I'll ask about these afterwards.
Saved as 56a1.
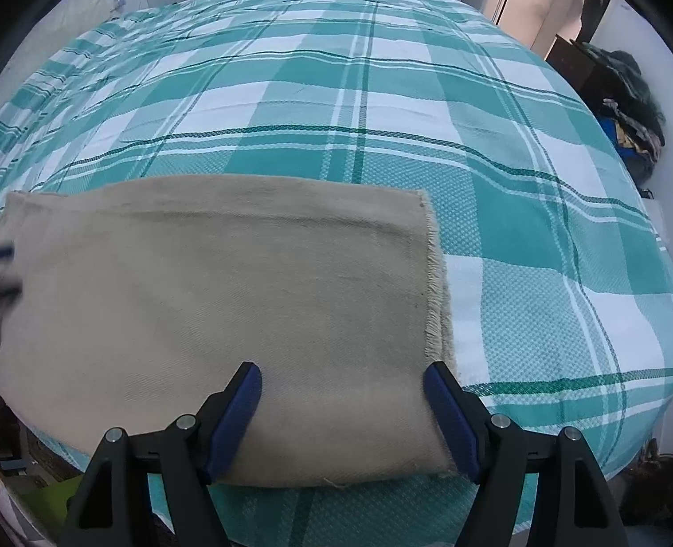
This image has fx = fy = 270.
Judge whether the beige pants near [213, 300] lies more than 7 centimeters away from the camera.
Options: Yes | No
Yes
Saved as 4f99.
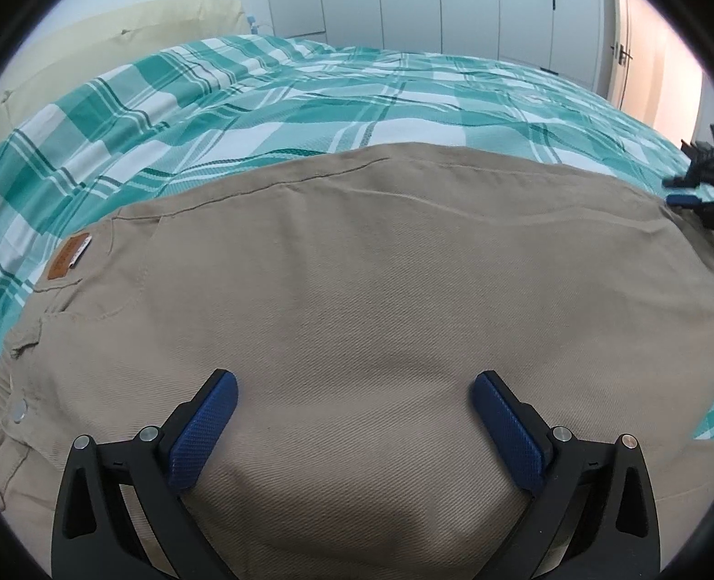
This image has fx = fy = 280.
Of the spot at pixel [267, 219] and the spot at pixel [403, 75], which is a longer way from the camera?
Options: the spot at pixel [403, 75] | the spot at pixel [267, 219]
the spot at pixel [403, 75]
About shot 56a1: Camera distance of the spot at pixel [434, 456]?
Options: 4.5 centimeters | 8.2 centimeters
8.2 centimeters
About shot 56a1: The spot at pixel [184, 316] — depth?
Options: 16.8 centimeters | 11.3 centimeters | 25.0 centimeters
11.3 centimeters
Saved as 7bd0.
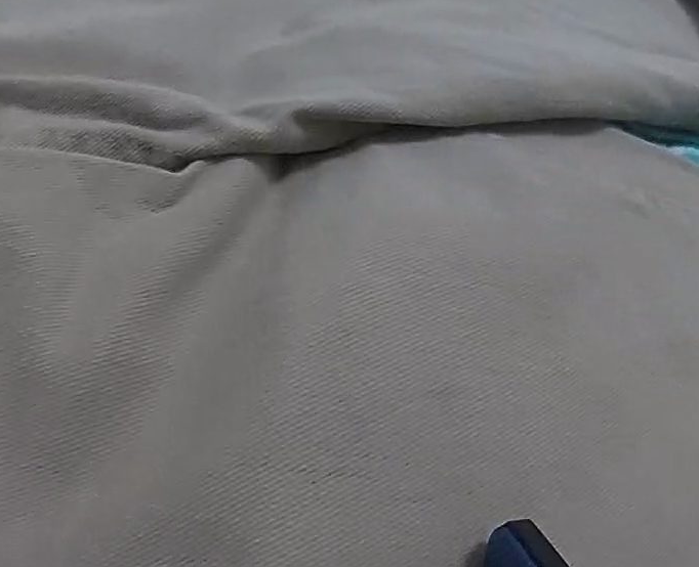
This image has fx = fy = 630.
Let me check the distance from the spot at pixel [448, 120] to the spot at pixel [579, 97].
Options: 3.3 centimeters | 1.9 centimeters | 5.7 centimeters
5.7 centimeters
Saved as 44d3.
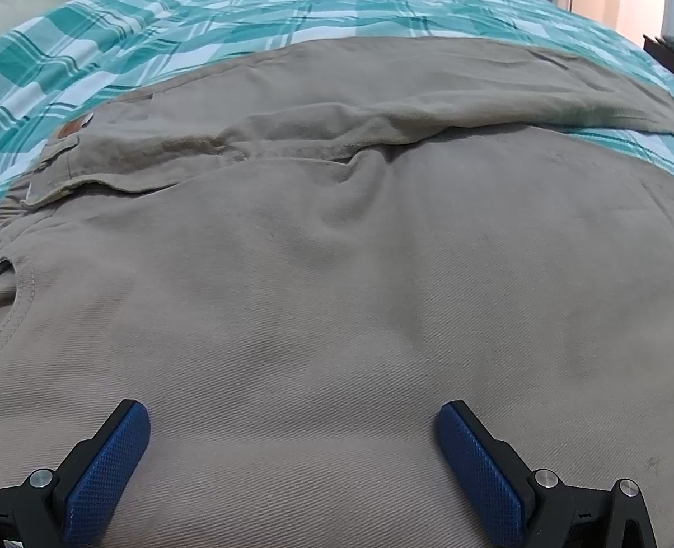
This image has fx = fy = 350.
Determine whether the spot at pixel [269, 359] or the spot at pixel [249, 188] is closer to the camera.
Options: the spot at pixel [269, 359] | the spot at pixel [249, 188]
the spot at pixel [269, 359]
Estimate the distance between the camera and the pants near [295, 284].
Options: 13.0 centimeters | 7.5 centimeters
13.0 centimeters
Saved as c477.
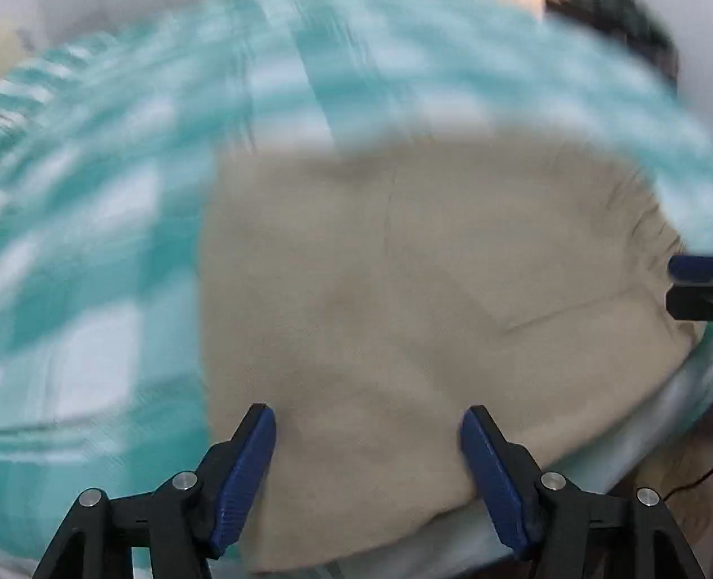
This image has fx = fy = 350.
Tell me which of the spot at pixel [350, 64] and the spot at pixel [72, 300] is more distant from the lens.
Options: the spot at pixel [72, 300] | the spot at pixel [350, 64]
the spot at pixel [350, 64]
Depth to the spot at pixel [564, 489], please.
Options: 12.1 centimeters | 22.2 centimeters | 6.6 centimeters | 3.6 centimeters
6.6 centimeters
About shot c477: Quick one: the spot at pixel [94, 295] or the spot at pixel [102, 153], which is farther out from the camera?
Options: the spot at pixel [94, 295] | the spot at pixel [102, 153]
the spot at pixel [102, 153]
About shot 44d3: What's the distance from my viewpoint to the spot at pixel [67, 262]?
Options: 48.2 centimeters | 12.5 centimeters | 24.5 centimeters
12.5 centimeters
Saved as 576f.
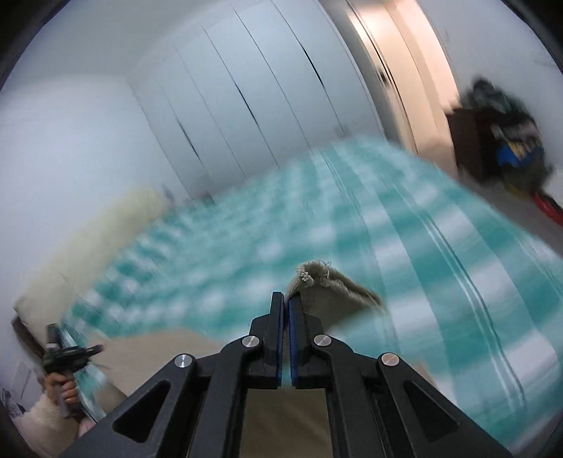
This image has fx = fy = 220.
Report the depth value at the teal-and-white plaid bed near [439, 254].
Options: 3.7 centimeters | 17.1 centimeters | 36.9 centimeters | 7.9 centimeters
36.9 centimeters
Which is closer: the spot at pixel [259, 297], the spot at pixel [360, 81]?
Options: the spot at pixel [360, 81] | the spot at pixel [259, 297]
the spot at pixel [259, 297]
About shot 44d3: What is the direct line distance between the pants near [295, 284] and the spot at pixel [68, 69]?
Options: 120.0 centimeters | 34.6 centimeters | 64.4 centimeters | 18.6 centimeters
64.4 centimeters
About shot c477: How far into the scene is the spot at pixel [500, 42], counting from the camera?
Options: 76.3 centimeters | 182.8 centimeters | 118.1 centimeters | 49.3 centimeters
49.3 centimeters
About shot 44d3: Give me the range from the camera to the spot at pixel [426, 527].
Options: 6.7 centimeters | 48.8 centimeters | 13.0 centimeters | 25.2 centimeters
6.7 centimeters
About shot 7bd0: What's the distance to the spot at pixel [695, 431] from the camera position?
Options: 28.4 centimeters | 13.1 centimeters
13.1 centimeters
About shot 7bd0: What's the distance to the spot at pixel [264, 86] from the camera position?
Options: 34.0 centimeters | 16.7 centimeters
16.7 centimeters
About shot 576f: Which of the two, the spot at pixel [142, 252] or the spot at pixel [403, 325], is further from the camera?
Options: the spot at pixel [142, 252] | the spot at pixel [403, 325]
the spot at pixel [142, 252]
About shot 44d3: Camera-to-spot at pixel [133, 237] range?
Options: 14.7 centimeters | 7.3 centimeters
14.7 centimeters
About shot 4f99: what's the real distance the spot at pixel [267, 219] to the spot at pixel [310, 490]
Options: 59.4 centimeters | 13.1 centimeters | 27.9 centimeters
13.1 centimeters
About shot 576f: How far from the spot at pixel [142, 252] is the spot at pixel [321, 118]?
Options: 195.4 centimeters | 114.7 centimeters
195.4 centimeters
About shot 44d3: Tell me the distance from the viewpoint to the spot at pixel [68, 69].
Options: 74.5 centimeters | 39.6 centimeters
39.6 centimeters
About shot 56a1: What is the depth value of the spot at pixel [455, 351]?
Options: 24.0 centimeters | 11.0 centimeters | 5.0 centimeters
11.0 centimeters
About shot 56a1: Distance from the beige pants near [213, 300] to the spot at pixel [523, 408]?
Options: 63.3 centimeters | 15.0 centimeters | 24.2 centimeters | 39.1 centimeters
15.0 centimeters
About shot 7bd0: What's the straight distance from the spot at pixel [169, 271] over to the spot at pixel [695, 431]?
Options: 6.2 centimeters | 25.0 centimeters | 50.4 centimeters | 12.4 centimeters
12.4 centimeters
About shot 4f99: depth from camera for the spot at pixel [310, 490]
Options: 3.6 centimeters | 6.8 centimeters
6.8 centimeters
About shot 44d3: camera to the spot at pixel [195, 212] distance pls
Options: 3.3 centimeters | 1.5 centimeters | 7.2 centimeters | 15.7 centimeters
15.7 centimeters
